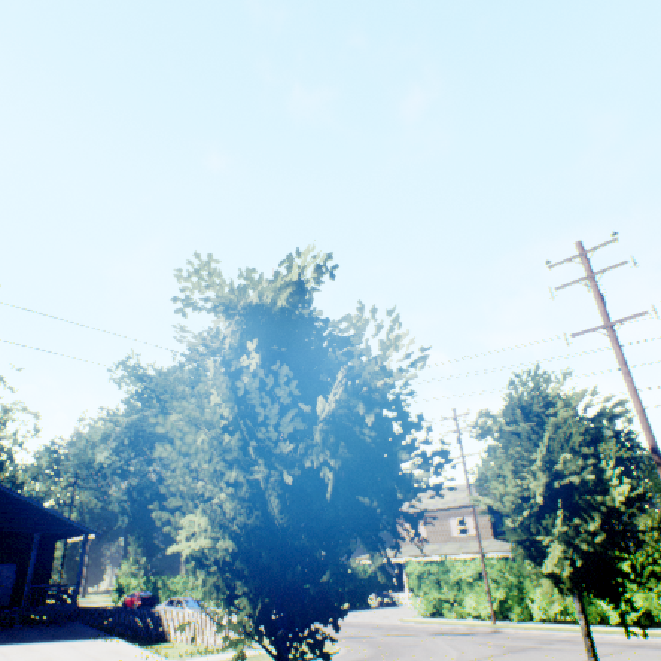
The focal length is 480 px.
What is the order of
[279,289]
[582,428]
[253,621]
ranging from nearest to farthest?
[253,621] → [279,289] → [582,428]

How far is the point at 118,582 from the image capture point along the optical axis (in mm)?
56797

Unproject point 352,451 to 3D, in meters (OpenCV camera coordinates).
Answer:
(0.23, 1.55, 5.96)

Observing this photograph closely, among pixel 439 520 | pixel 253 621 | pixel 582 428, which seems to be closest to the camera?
pixel 253 621

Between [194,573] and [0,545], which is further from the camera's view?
[0,545]

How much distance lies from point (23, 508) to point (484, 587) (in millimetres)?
26052

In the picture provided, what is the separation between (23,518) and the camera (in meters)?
22.7

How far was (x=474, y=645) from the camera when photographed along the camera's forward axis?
19.4 m

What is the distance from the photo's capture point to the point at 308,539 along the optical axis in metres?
5.27

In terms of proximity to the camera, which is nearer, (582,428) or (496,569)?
(582,428)

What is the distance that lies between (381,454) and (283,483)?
132cm

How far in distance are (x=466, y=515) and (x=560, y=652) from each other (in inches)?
1056

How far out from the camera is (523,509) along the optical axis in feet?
37.3

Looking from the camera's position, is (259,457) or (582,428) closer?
(259,457)

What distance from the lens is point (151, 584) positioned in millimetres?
52428

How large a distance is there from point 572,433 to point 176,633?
2041 centimetres

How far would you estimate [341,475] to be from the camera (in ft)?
17.4

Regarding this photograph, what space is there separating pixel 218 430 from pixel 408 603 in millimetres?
43654

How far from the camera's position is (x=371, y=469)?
221 inches

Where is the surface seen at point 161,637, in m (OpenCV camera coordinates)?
(-8.44, 15.30, 22.30)

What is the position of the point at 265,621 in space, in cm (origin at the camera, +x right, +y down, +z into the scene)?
(-75, 330, 520)

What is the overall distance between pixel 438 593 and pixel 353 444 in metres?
29.6

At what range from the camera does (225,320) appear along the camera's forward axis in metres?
6.49
